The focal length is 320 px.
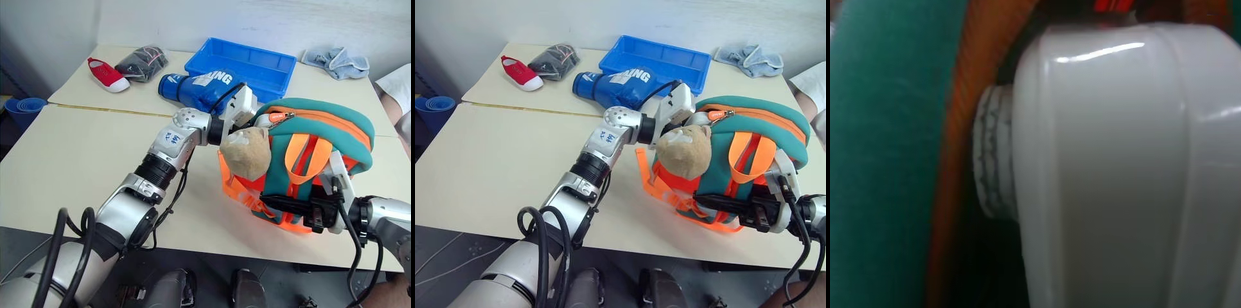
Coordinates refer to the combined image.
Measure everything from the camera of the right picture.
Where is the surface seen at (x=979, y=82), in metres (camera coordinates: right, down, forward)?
(-0.011, -0.014, 0.062)

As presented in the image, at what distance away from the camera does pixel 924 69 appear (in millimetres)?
55

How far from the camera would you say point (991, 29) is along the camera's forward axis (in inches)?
2.42

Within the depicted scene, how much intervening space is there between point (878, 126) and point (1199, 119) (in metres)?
0.052

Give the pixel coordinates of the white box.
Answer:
(1141,200)

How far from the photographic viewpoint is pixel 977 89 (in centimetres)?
6.2

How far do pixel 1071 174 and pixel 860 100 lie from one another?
1.40 inches

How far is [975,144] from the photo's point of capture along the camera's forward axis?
2.38 inches

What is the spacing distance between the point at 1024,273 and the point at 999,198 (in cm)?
1.5

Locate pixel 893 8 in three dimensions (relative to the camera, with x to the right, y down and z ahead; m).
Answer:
(-0.023, -0.023, 0.053)

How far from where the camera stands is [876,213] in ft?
0.177

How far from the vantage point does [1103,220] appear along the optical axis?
54 millimetres

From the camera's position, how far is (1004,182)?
2.33 inches

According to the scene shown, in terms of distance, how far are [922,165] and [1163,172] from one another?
41 millimetres

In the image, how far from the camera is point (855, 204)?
0.172 ft
